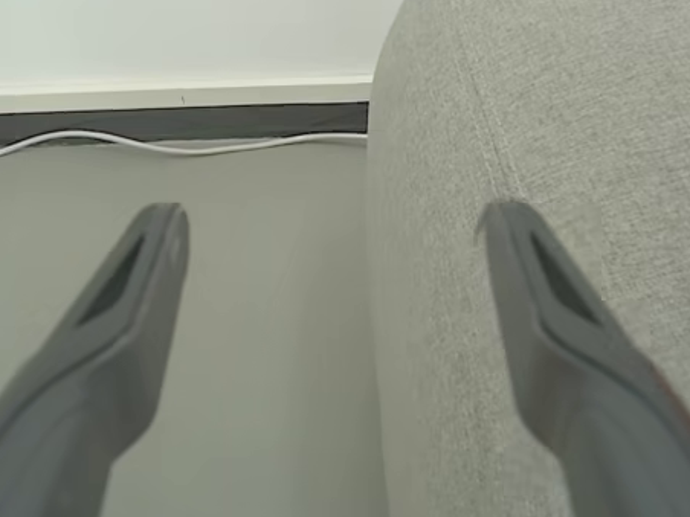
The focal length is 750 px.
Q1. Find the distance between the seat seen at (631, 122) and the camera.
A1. 232 millimetres

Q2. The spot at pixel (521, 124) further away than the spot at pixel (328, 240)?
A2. no

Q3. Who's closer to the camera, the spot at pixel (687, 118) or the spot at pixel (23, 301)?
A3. the spot at pixel (687, 118)

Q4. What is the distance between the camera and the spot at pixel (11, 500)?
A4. 68 millimetres

